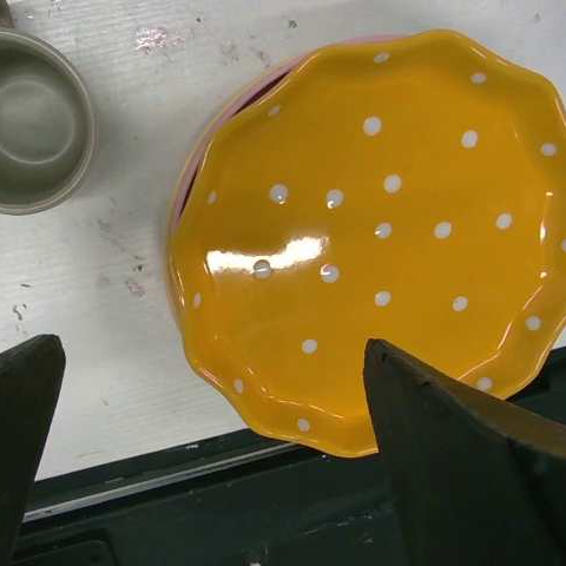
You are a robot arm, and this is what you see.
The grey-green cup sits 155 millimeters from the gripper's fingertips.
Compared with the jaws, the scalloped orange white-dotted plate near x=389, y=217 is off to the right.
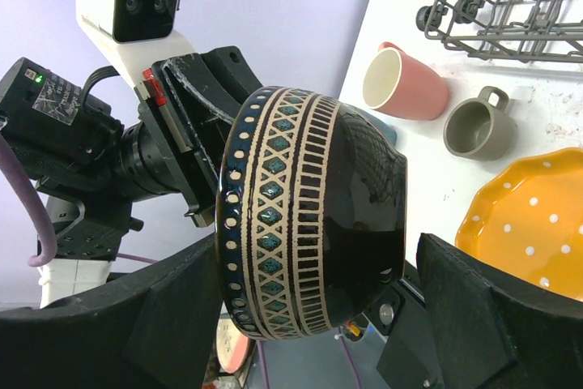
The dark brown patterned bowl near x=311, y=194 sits 41 millimeters from the gripper's fingertips.
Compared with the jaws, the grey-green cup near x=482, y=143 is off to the right.
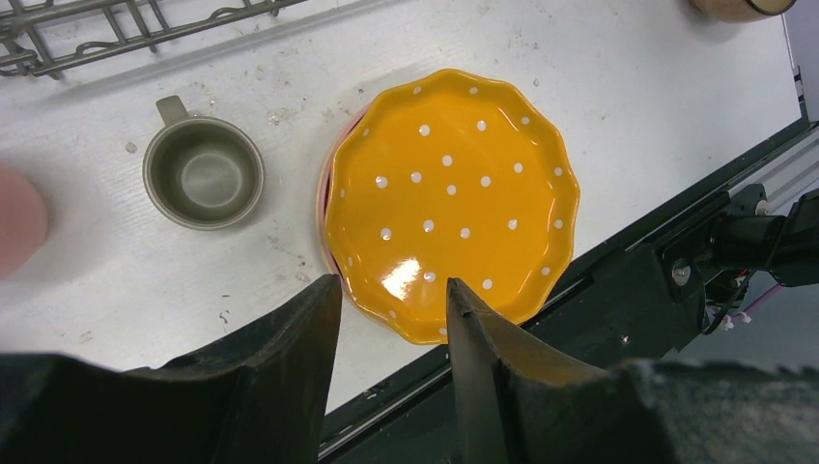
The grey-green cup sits 201 millimeters from the gripper's fingertips.
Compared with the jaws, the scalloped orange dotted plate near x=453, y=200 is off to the right.
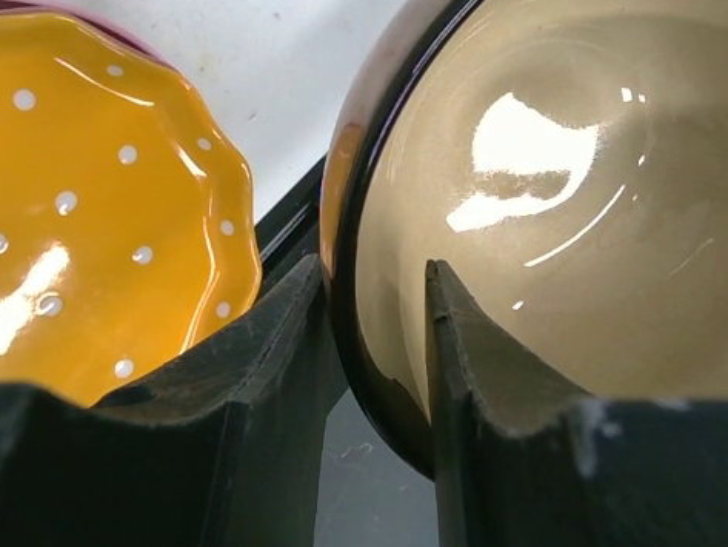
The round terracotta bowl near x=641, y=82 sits 75 millimeters from the gripper's fingertips.
